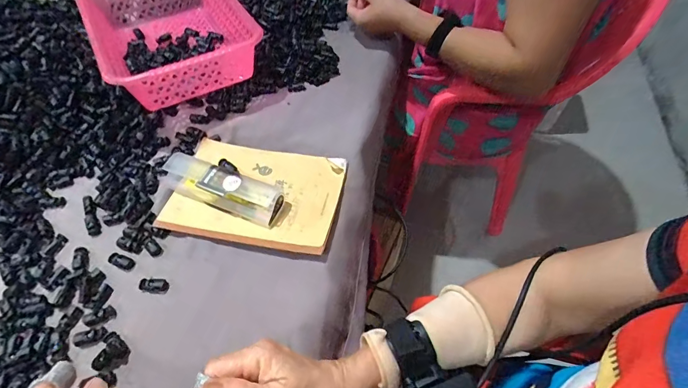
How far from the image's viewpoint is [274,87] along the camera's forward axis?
0.581 m

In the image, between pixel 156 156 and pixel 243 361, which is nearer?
pixel 243 361

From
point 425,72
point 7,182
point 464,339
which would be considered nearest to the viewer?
point 464,339

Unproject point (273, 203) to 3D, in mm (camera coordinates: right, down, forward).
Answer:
(-86, 11, 440)

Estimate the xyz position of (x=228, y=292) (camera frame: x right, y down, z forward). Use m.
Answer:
(-0.128, 0.109, 0.399)

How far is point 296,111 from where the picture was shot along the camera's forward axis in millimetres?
570

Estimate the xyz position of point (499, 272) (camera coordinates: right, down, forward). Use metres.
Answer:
(0.157, 0.079, 0.364)

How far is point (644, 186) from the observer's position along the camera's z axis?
1632 millimetres

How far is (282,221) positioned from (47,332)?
0.847 feet

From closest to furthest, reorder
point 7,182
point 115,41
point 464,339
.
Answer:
point 464,339 → point 7,182 → point 115,41

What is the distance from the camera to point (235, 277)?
1.335 feet

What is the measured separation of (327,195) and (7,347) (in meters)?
0.356

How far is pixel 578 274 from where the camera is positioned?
32.0 centimetres

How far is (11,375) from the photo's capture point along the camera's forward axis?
0.334m

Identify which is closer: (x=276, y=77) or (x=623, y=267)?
(x=623, y=267)

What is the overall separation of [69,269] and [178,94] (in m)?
0.263

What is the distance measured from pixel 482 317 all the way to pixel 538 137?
1.327 m

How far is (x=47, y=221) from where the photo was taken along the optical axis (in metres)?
0.446

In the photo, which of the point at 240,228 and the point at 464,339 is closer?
the point at 464,339

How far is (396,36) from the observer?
2.242ft

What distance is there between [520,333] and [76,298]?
1.486 ft

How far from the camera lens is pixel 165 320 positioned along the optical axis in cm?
37.7

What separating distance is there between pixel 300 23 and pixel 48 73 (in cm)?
39.2
